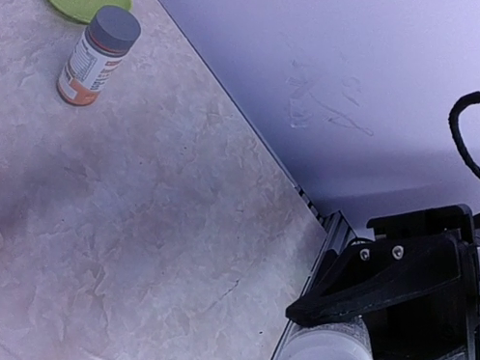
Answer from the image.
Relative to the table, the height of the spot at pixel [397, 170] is 5.9 inches.
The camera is 12.0 inches above the table.
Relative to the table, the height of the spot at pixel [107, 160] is 0.0 inches.
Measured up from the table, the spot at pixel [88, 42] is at 3.3 inches.
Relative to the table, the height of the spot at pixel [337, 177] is 1.5 inches.
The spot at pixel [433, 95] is 10.9 inches above the table.
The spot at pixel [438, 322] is 10.1 inches above the table.
